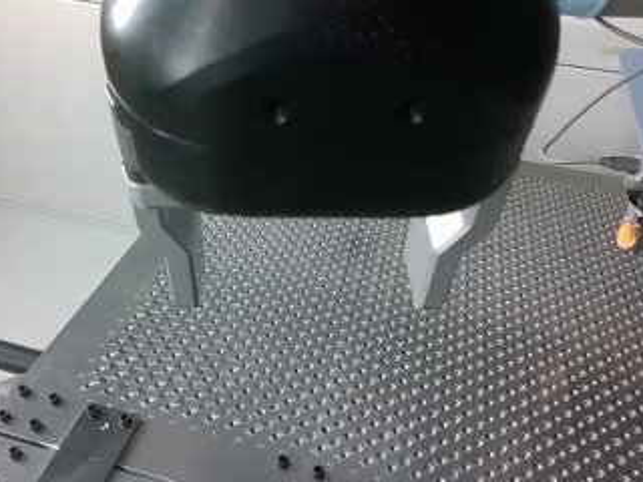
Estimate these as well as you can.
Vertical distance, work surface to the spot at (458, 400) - 0.0 centimetres
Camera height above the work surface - 43.8 centimetres
